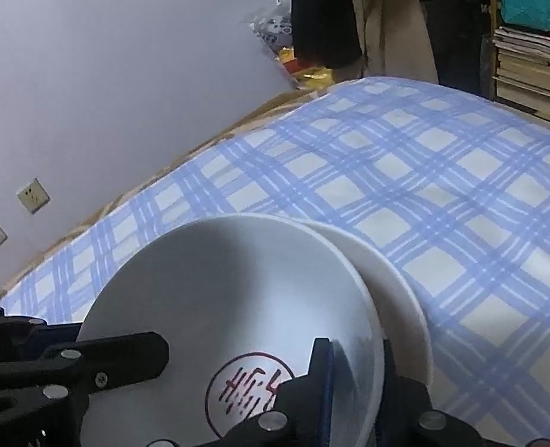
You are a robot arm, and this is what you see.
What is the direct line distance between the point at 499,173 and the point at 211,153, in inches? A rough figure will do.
12 inches

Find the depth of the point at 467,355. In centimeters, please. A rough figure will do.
16 centimeters

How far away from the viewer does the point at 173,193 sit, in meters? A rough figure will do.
0.37 meters

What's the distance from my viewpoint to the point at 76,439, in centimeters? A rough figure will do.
7 centimeters

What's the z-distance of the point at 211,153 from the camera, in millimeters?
403 millimeters

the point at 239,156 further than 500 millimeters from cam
no

